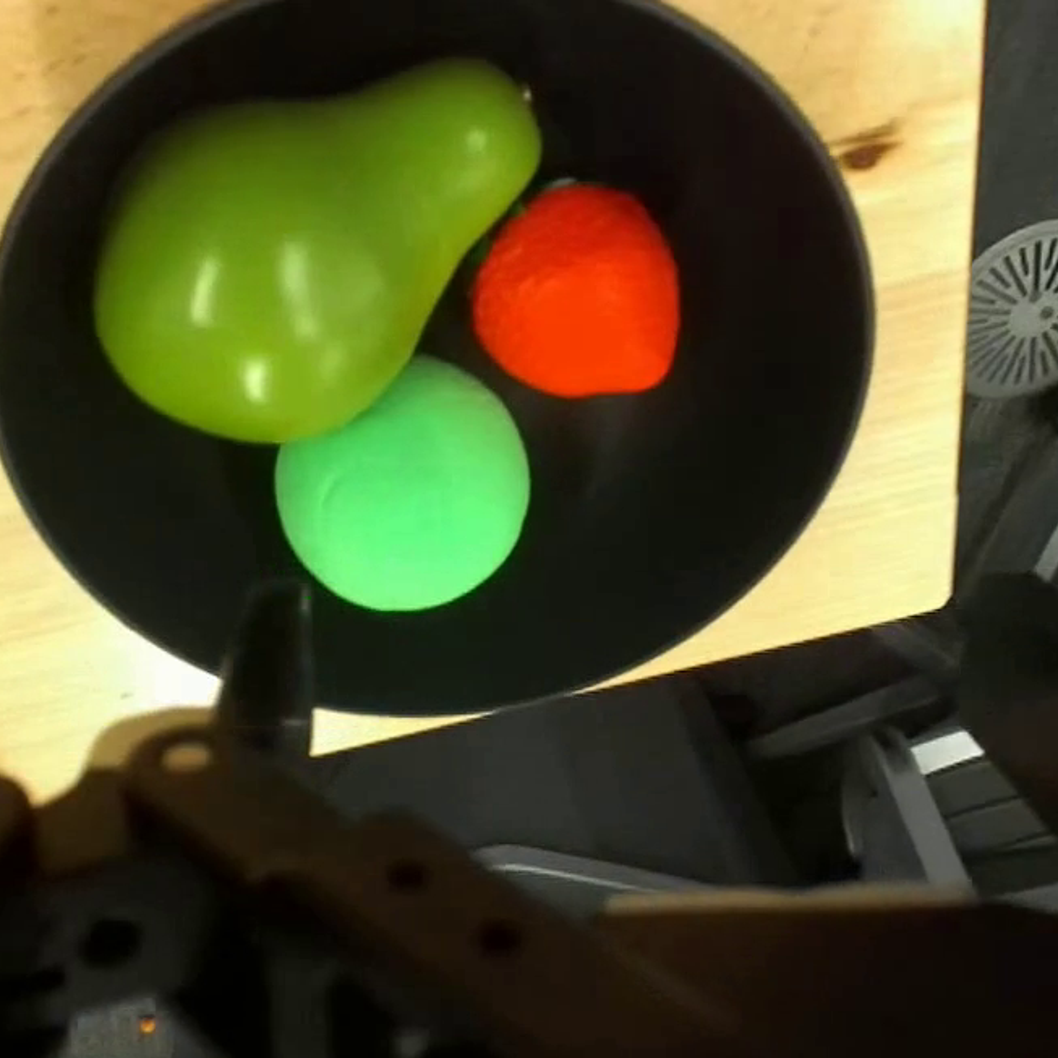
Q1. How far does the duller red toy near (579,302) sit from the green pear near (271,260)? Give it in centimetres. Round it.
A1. 7 centimeters

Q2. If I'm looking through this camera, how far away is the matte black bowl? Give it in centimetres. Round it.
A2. 28 centimeters

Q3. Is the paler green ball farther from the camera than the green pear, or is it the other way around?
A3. The paler green ball

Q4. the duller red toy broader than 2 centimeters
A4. Yes

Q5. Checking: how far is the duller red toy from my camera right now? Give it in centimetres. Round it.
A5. 24 centimeters

